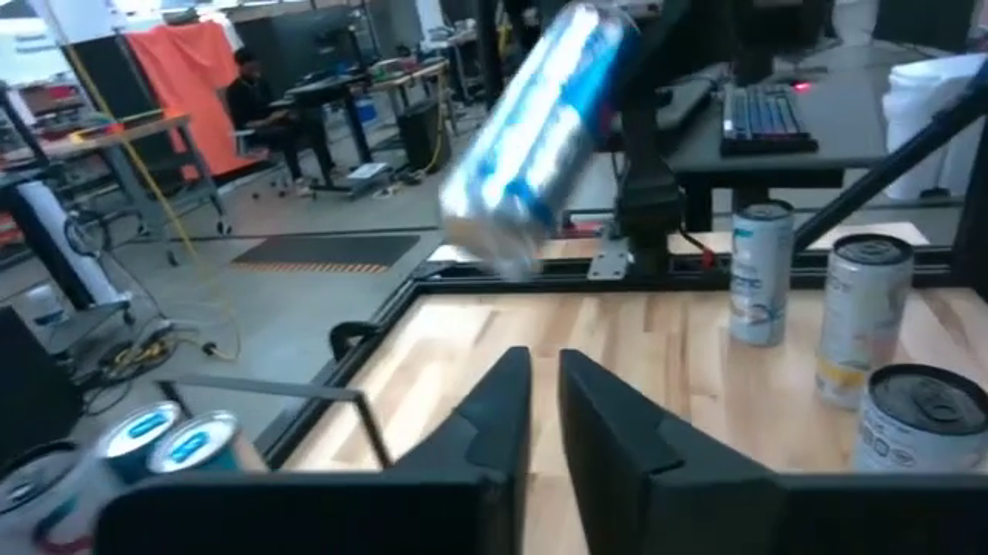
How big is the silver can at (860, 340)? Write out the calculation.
Physical size ≈ 15.9 cm
Endpoints: (852, 409), (874, 235)
Size in pixels = √((874 − 852)² + (409 − 235)²) = 175 px
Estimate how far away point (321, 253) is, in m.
3.387
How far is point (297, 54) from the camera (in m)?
3.930
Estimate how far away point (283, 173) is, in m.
5.022
